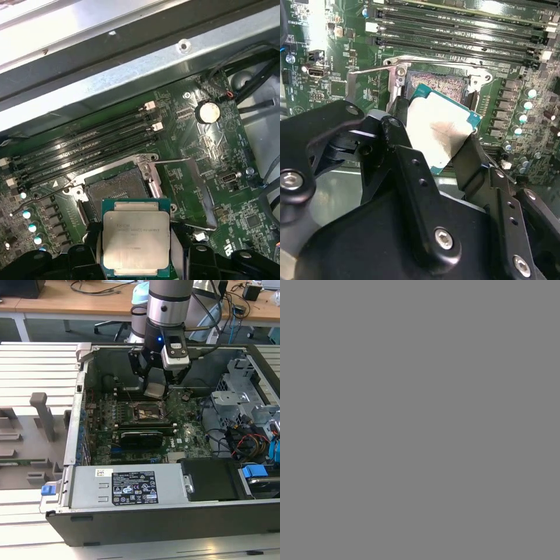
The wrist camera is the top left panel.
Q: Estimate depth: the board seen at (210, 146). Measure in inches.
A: About 9.5 in
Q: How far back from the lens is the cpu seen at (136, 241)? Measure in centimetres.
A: About 14.2 cm
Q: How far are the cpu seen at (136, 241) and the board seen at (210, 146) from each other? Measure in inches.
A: About 5.3 in
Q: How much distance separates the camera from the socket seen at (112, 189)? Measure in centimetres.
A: About 23.2 cm
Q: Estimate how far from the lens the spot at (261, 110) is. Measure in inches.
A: About 10.2 in
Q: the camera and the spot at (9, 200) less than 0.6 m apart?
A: Yes
